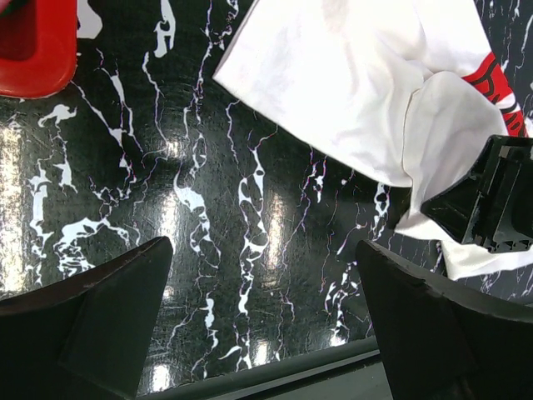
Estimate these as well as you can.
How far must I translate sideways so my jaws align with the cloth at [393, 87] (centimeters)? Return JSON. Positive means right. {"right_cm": 12.7}
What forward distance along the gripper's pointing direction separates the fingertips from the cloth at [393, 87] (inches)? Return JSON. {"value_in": 8.6}
